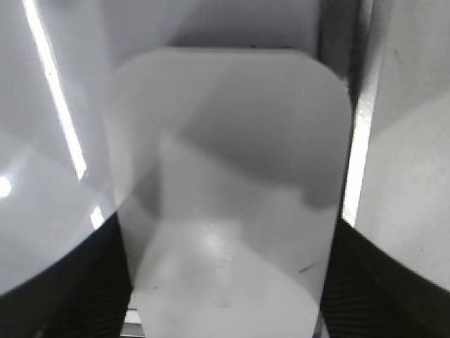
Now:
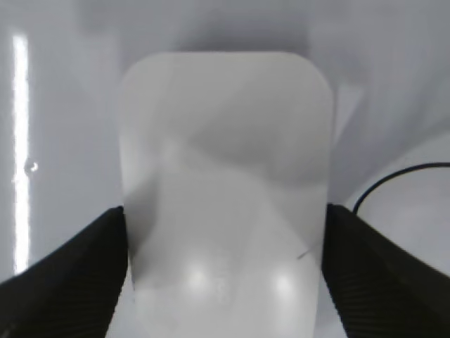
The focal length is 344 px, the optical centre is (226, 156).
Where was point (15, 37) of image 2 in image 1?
out of view
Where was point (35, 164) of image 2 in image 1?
out of view
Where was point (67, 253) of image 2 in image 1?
on the gripper
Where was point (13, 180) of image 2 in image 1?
out of view
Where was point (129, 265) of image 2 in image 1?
on the gripper
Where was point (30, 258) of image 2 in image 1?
out of view
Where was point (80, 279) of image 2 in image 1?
on the gripper
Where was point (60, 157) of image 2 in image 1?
out of view
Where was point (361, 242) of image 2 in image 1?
on the gripper
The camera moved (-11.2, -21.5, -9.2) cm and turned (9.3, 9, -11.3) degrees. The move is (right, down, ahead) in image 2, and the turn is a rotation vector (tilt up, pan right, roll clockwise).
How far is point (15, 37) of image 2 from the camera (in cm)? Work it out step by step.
Same point in image 1: out of view, so can't triangulate
Estimated depth ≈ 11.9 cm
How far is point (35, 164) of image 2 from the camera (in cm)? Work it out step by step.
Same point in image 1: out of view, so can't triangulate
Estimated depth ≈ 13.6 cm
